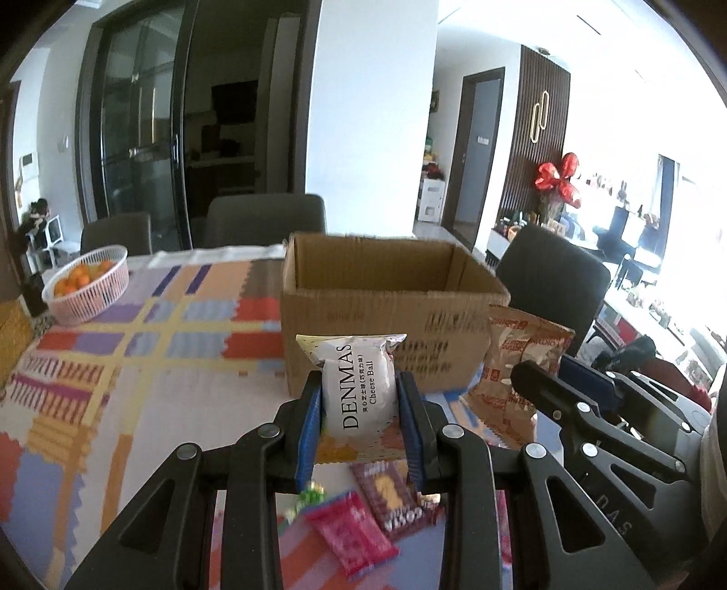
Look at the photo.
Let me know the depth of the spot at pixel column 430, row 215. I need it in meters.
about 3.524 m
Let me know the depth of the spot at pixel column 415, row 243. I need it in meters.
about 0.366 m
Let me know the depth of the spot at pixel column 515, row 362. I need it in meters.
about 0.140 m
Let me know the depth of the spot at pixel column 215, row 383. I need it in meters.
about 0.316 m
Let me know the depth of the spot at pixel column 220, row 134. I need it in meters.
about 2.676 m
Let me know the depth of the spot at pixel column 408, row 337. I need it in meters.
about 0.270 m
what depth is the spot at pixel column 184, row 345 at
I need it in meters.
about 0.362 m
